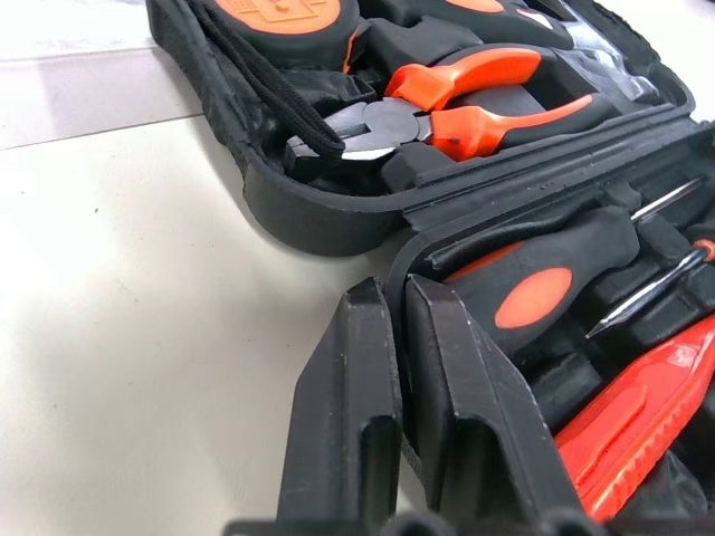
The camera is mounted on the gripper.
Where along the depth axis is point column 191, row 446, counting from the camera? Tell me briefly.
Answer:
About 9.1cm.
Given point column 209, row 338 and point column 450, row 336, return the one farther from the camera. Answer in a sentence.
Answer:
I think point column 209, row 338.
Give me the range from the camera to point column 421, row 465. Tell me briefly.
Answer:
Estimated at 6.9cm.
